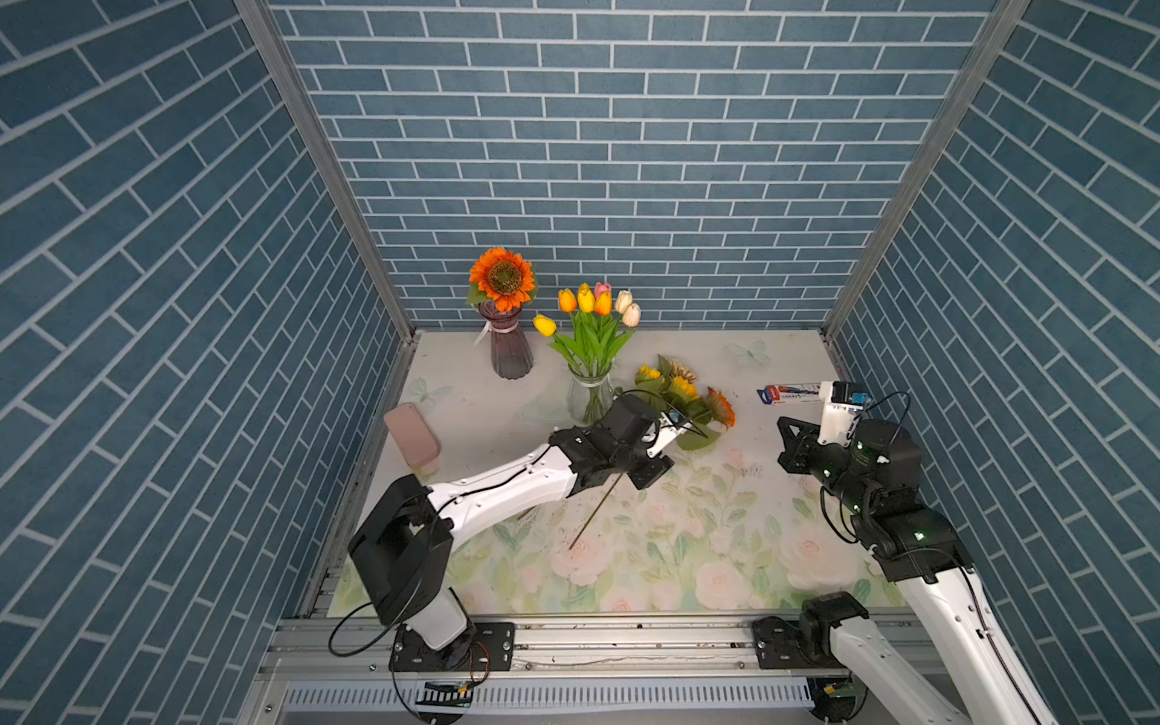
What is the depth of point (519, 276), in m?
0.758
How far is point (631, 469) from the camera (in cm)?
70.2
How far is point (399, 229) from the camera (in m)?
1.023
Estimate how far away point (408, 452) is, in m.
0.980
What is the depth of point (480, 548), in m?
0.858
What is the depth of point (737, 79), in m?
0.794
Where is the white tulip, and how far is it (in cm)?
(623, 300), 86.5 cm
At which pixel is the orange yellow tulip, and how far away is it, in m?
(586, 297), 0.862 m
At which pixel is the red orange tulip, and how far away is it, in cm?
(602, 301), 84.4 cm
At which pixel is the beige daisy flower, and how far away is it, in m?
(677, 368), 1.067 m
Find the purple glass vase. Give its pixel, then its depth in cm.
(511, 357), 108.0 cm
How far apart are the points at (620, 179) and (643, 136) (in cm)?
9.6
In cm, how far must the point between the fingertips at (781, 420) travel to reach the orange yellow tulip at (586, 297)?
41.5
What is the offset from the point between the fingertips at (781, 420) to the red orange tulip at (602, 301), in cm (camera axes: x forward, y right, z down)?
11.8, -29.3, -21.1
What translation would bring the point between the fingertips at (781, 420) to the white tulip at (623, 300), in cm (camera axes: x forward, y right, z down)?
13.9, -25.2, -21.7
